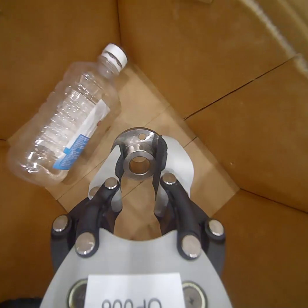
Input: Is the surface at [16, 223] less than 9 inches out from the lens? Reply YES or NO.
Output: YES
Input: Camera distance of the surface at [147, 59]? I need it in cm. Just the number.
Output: 16.5
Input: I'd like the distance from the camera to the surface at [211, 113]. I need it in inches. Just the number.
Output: 5.8
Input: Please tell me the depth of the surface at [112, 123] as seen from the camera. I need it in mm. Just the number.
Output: 202
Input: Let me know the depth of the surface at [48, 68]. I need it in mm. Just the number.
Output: 130
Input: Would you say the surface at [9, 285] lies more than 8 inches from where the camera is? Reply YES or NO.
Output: NO
